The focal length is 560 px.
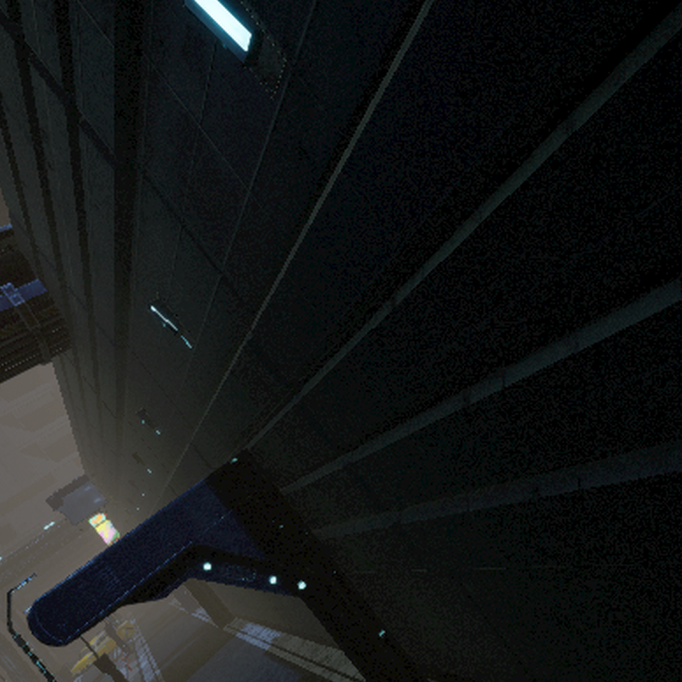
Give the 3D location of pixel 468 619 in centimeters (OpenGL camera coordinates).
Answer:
(167, -364, -689)

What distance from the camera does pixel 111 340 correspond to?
12.4m

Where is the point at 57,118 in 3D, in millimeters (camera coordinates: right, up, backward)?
(-3424, 2681, -7675)

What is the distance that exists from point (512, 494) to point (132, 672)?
33014 mm

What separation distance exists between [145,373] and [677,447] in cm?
1130

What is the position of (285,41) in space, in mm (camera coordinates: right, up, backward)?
(-350, 2046, -4160)

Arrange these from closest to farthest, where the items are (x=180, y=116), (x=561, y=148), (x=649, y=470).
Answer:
1. (x=561, y=148)
2. (x=649, y=470)
3. (x=180, y=116)

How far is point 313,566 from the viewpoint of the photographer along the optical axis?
8.85 meters

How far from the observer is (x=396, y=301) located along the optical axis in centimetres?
436

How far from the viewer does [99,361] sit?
1443cm

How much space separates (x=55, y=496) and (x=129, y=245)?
3065 cm

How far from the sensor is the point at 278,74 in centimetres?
439

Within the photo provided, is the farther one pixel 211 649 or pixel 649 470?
pixel 211 649

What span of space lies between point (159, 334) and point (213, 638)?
61.3 feet

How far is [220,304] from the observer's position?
24.6 ft

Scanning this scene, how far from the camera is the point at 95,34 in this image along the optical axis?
5.75 metres

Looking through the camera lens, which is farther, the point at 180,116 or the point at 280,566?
the point at 280,566

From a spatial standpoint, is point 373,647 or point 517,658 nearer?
point 517,658

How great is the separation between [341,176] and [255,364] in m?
3.52

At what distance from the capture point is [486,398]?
4.07m

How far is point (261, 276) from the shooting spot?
6.26m

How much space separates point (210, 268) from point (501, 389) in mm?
4394

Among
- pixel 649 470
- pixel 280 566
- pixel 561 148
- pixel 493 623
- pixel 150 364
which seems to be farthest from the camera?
pixel 150 364
